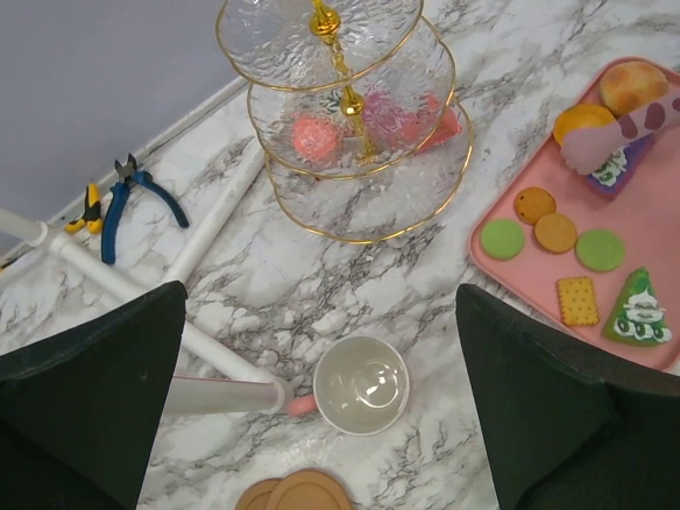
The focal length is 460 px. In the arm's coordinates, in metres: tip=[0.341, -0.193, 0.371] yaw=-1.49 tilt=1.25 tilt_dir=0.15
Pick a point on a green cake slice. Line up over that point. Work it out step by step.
Green cake slice: at (635, 323)
Spot straight below the gripper: (401, 372)
Gap right in the picture ≈ 0.212 m
Gap up in the picture ≈ 0.037 m
Picture right, in the arm's axes = (cos(yaw), sin(yaw)) = (cos(-1.49), sin(-1.49)) = (0.081, -0.997)
Picture up, in the arm's axes = (-sin(yaw), cos(yaw)) = (0.997, 0.081)
Move = gap right × picture right + gap up × picture up = 0.212 × (0.081, -0.997) + 0.037 × (0.997, 0.081) = (0.054, -0.208) m
Goal = tip + move = (0.341, -0.193) + (0.054, -0.208) = (0.395, -0.401) m
Distance to move = √(0.054² + (-0.208)²) = 0.215 m
Lined up to begin with (within 0.02 m)? 0.215 ≥ 0.02, so no
